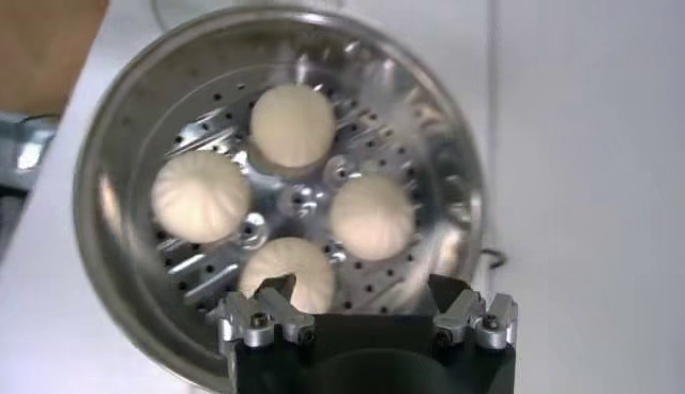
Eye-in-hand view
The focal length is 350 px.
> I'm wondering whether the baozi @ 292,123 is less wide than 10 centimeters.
Yes.
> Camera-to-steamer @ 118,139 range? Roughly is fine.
~26 centimeters.
